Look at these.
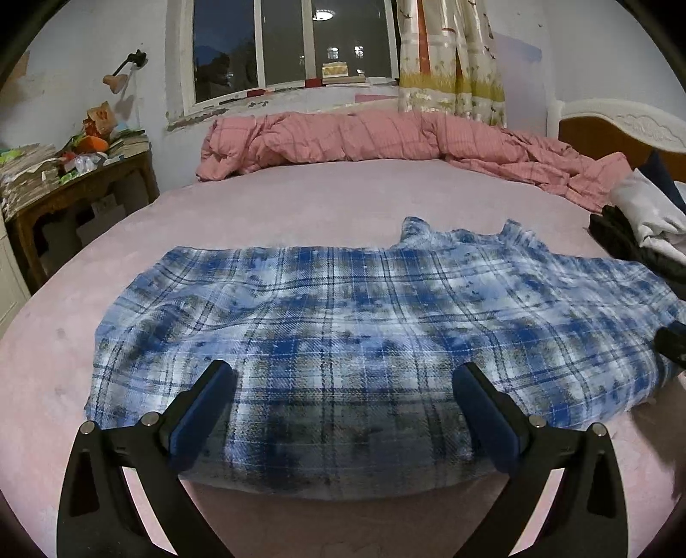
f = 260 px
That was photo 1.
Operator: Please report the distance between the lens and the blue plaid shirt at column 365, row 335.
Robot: Around 133 mm.
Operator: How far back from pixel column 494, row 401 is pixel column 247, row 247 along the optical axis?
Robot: by 257 mm
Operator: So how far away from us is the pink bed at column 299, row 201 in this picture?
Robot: 485 mm.
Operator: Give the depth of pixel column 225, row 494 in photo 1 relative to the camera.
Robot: Looks like 82 mm.
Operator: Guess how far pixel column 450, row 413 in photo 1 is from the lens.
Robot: It's about 90 mm away.
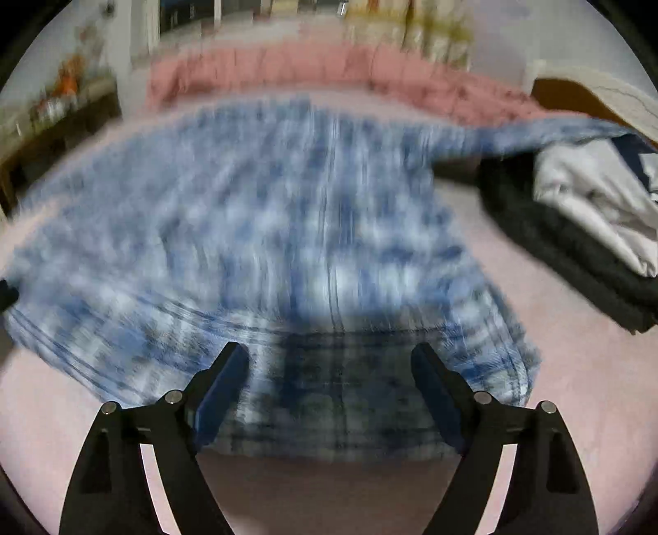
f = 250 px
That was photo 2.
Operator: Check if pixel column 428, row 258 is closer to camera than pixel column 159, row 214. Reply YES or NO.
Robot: YES
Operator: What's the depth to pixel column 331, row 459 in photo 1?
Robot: Depth: 83 mm.
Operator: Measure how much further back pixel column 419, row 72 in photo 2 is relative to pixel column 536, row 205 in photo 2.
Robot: By about 384 mm.
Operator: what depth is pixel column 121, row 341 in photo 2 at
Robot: That's 117 mm.
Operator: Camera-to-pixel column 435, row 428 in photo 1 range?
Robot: It's about 87 mm away.
